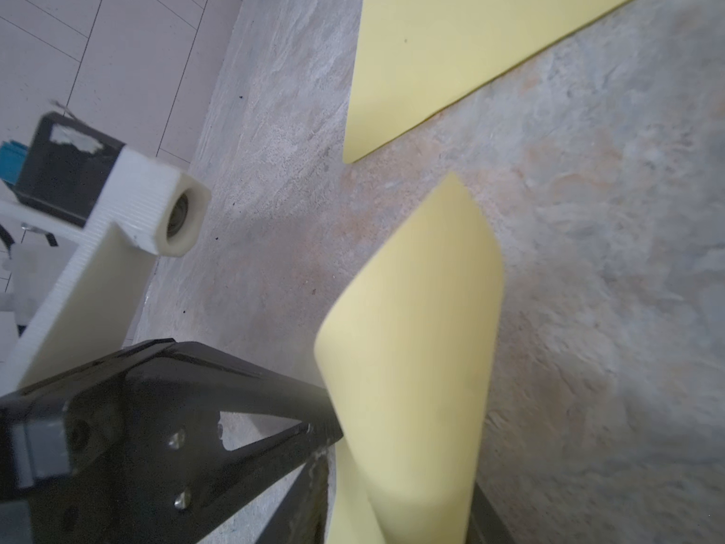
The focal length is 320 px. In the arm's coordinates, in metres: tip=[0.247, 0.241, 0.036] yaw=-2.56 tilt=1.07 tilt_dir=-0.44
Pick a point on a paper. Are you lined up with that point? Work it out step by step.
Paper: at (438, 40)
Spot straight below the gripper: (435, 463)
Gap right in the image ~ 0.026 m
Gap up in the image ~ 0.162 m
Image right, in the arm's axes = (cos(yaw), sin(yaw)) = (cos(-2.56), sin(-2.56)) = (-0.836, -0.549)
Image up, in the arm's axes = (-sin(yaw), cos(yaw)) = (0.549, -0.836)
Move = gap right * image right + gap up * image up = 0.026 * (-0.836, -0.549) + 0.162 * (0.549, -0.836) = (0.067, -0.150) m
Target = tip + move = (0.247, 0.241) + (0.067, -0.150) = (0.314, 0.091) m
Length of the move = sqrt(0.067**2 + (-0.150)**2) = 0.164 m
Lined up (within 0.02 m)? 0.164 >= 0.02, so no
